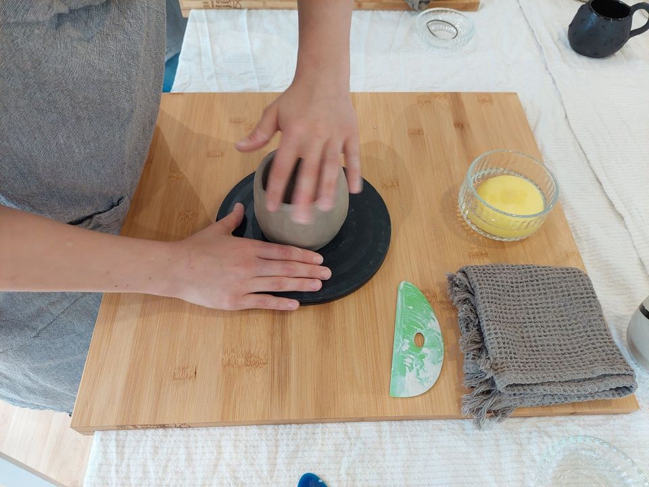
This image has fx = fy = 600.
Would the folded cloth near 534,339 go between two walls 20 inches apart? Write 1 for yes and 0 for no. 1
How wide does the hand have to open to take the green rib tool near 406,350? Maybe 1.9 inches.
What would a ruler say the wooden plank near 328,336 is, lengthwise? Looks like 21.1 inches.
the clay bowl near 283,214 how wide 3.7 inches, roughly.
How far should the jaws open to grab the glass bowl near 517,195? Roughly 4.0 inches.
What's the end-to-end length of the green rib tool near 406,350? It's 4.2 inches long.
